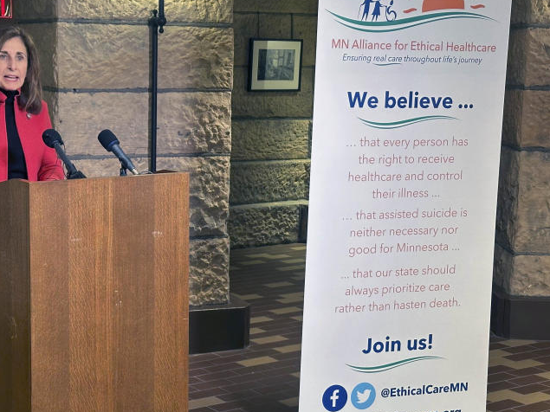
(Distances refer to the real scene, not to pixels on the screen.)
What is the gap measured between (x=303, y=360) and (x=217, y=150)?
1716 millimetres

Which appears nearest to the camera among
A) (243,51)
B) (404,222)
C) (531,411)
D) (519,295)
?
(404,222)

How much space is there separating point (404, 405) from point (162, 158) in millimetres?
1805

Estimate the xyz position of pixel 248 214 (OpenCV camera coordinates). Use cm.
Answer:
(-22, 7, 805)

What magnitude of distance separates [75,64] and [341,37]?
1.62 metres

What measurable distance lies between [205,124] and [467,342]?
182 centimetres

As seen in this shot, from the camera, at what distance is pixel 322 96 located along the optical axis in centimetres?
352

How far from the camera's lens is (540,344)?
5519mm

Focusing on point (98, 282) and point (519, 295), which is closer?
point (98, 282)

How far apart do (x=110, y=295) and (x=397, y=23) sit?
55.3 inches

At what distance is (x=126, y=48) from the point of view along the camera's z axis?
15.7 feet

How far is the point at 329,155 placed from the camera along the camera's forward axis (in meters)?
3.58

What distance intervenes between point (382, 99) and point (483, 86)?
43cm

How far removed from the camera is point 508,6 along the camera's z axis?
3792mm

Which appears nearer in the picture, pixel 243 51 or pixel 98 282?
pixel 98 282

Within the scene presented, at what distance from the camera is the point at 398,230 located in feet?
12.3

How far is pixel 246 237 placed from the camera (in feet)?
26.6

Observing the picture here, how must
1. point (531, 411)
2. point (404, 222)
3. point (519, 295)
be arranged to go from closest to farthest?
point (404, 222) < point (531, 411) < point (519, 295)

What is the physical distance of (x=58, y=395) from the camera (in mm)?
3102

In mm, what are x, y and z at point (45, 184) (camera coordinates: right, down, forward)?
(-689, -64, 2976)

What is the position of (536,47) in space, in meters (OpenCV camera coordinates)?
(1.39, -0.85, 5.41)

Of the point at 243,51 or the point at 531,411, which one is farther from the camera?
the point at 243,51

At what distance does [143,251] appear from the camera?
3.25 m
